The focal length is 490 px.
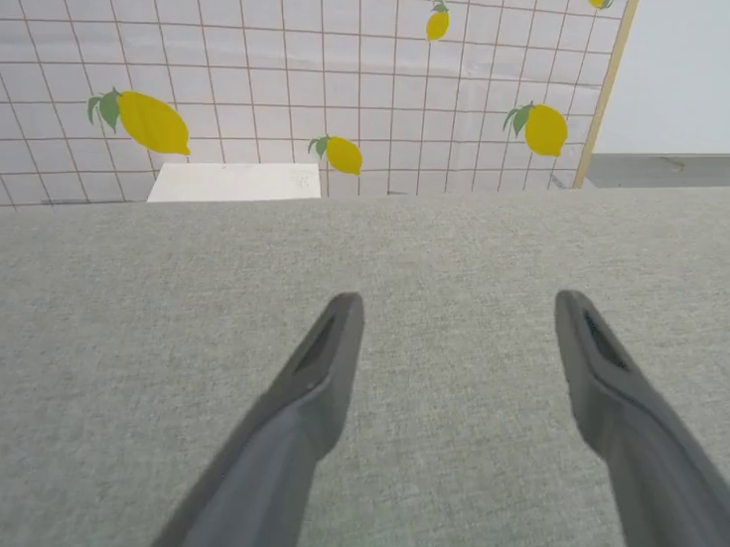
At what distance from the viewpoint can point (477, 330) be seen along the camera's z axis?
0.610ft

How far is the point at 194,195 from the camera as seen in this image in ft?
2.314

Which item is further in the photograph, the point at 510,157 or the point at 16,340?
the point at 510,157

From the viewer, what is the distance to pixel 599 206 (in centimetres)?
27.6

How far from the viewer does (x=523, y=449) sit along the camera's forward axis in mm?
143

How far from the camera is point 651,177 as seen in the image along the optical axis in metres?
1.092

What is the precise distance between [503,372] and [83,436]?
0.132 m

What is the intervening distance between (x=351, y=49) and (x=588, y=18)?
0.353m

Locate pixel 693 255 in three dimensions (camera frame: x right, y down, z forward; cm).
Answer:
(16.9, -1.0, 23.0)

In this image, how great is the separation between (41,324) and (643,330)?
23.1 centimetres

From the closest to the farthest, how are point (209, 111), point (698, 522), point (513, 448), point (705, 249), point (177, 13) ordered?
1. point (698, 522)
2. point (513, 448)
3. point (705, 249)
4. point (177, 13)
5. point (209, 111)

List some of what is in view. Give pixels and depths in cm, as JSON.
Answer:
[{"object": "lemon-print wall", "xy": [203, 63], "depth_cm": 67.9}]

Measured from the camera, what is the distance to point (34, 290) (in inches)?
8.41

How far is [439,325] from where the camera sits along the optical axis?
18.9cm

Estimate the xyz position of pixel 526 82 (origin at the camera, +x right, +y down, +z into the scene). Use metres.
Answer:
(0.250, -0.298, 0.731)

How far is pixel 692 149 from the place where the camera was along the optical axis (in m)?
1.055

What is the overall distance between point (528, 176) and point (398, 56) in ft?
1.013

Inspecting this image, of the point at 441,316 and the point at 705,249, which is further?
the point at 705,249
